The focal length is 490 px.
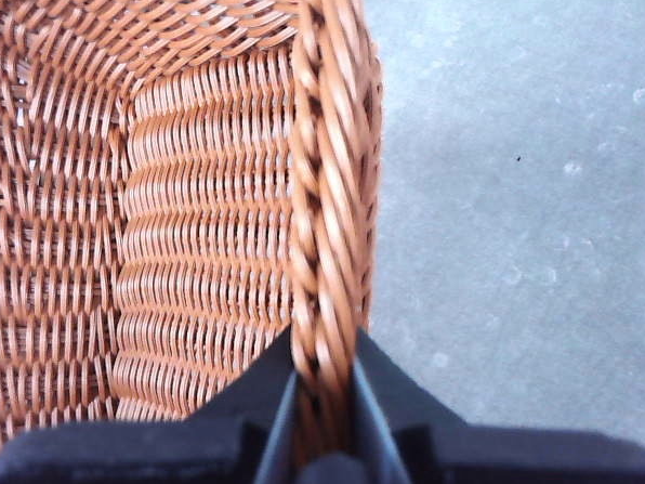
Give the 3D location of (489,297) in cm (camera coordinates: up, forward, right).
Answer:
(-4.2, 36.7, 12.6)

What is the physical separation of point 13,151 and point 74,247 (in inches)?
1.87

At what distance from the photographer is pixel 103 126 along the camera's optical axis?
9.19 inches

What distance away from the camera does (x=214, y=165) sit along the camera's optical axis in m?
0.208

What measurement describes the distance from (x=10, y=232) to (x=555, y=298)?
33.7 cm

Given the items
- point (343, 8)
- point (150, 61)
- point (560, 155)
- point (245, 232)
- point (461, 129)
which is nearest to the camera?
point (343, 8)

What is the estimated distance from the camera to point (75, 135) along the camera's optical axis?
0.733 feet

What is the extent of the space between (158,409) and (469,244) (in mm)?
264

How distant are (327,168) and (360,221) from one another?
14 mm

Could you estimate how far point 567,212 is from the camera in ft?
1.229

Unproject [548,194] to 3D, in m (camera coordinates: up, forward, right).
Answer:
(0.038, 0.384, 0.178)

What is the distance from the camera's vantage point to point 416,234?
0.400 meters

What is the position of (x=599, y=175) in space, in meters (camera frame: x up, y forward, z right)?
(0.052, 0.379, 0.216)

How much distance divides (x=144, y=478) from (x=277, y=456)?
0.031m

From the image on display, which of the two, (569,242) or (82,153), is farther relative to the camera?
(569,242)

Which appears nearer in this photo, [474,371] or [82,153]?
[82,153]

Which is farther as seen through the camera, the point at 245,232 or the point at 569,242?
the point at 569,242

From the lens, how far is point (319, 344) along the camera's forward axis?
0.308 feet

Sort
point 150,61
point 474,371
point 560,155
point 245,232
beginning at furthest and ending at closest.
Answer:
point 560,155
point 474,371
point 150,61
point 245,232

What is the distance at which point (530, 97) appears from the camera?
1.371 feet

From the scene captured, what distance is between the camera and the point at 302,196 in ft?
0.319

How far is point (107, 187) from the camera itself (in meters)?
0.235

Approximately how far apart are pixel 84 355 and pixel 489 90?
14.87 inches
